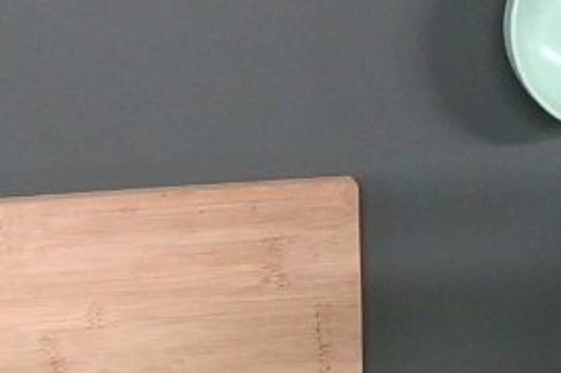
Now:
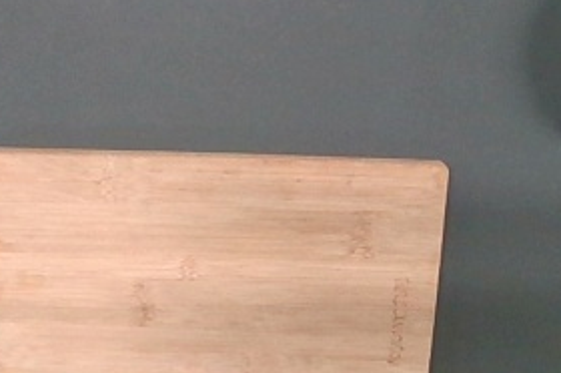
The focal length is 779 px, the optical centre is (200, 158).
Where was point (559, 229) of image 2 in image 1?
[482, 235]
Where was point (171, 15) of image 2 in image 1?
[48, 49]
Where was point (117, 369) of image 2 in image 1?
out of view
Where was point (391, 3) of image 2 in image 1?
[278, 15]
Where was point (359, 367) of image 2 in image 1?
out of view
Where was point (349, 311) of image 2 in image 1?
[271, 344]
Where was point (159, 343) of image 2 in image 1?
out of view
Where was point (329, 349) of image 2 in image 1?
out of view
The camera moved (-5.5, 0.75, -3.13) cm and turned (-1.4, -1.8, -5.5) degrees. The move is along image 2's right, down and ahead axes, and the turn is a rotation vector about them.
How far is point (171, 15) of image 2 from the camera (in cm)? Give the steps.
In image 1: (48, 49)
Lens distortion: small
Corrected for the turn = (48, 49) rotated by (1.4, 1.8, 5.5) degrees = (85, 17)
Disparity in x = 85 - 171 = -86 px
Pixels from centre = 85 - 200 = -115 px
Depth = (focal length * move right - pixels from centre * move ahead) / disparity = (779 * (-5.5) - (-115) * (-3.13)) / (-86) = (-4284.5 - 359.95) / (-86) = -4644.45 / (-86) = 54.0 cm
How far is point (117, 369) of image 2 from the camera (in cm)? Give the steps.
In image 1: out of view, so can't triangulate
Depth: about 58.3 cm
